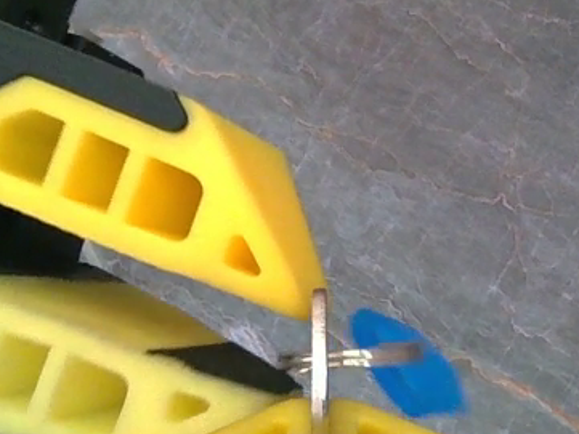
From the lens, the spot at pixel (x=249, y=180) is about 0.098 m away.
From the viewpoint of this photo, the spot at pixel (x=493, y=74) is 0.381 m away.
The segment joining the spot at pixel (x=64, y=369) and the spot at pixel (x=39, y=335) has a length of 0.006 m.
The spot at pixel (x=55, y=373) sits 0.097 m from the camera.
